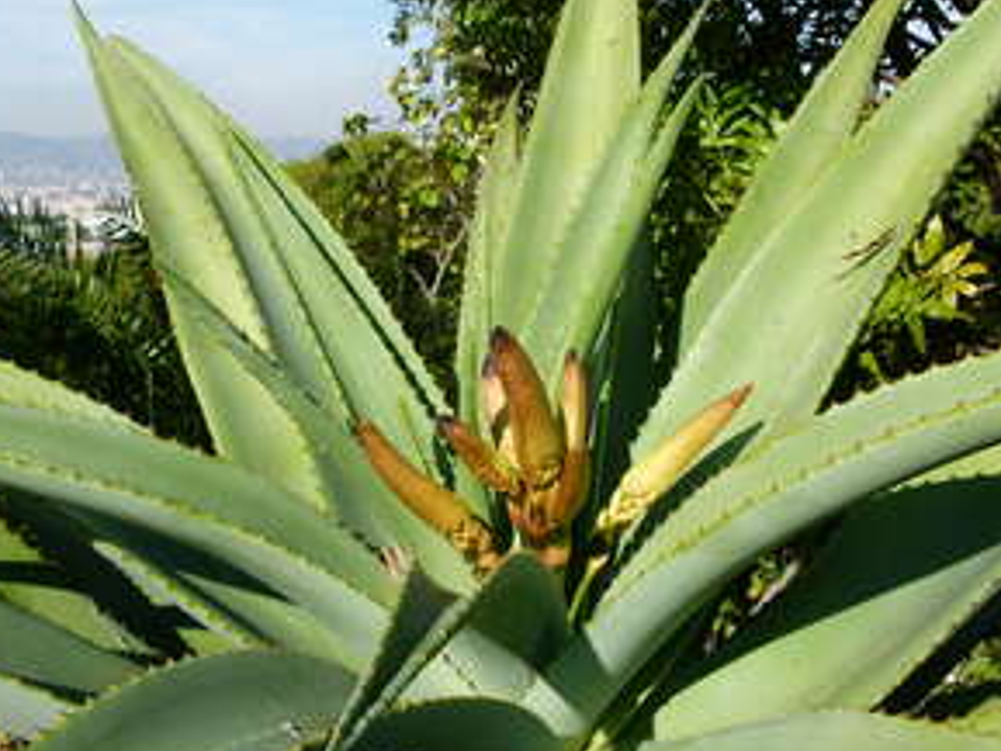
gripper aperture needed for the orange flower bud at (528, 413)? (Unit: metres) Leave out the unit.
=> 0.04
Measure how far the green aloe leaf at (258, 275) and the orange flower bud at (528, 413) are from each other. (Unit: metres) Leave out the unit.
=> 0.40
